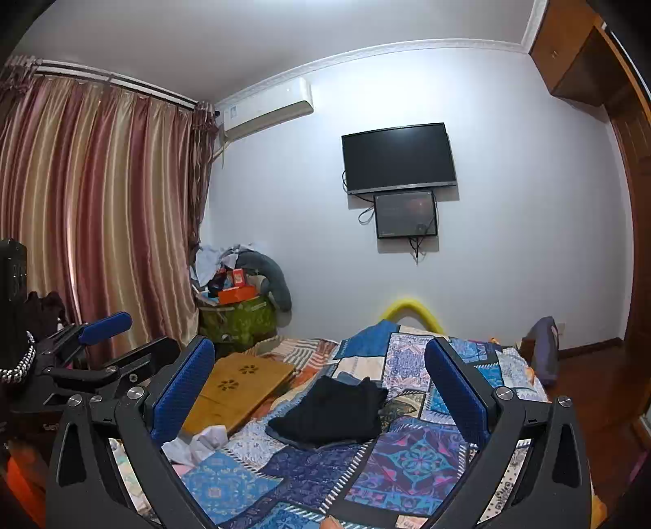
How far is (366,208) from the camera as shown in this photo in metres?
1.655

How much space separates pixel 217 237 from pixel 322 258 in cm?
105.4

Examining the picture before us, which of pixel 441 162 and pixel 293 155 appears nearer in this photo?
pixel 441 162

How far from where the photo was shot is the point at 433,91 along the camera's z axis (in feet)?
4.358

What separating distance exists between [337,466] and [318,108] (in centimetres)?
209.6

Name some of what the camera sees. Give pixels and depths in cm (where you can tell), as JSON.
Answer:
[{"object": "pants", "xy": [334, 413], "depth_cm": 48.9}, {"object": "cluttered green bin", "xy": [240, 318], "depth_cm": 159.6}, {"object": "bedspread", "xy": [411, 456], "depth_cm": 30.6}, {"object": "striped curtain", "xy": [98, 212]}, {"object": "wooden lap tray", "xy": [240, 387], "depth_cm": 78.9}]

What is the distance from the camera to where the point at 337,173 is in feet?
5.569

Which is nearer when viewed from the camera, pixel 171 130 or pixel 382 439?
pixel 382 439

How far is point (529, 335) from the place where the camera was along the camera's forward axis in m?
1.229

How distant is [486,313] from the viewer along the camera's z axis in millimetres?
1414

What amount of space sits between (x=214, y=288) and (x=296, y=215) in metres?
0.824

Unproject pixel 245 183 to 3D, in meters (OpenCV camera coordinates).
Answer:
(-0.636, -0.762, 2.006)

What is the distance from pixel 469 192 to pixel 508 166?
0.381 meters

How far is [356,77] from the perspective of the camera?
1.517 metres

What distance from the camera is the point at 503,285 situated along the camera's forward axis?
1.349 m

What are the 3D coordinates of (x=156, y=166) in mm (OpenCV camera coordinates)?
(-1270, -827, 1533)

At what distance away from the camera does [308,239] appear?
72.46 inches
